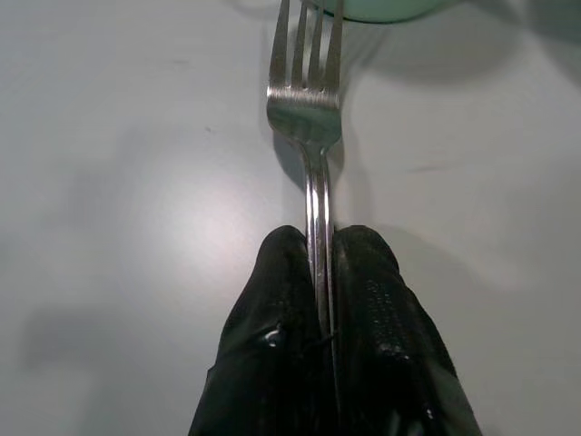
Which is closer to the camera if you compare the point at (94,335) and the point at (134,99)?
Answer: the point at (94,335)
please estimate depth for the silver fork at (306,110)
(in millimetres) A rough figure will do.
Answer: about 117 millimetres
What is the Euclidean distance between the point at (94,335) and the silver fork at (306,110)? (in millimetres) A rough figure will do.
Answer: about 89 millimetres
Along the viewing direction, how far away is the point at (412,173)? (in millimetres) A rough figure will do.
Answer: about 116 millimetres
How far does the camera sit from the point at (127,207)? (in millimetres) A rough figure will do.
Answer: about 112 millimetres
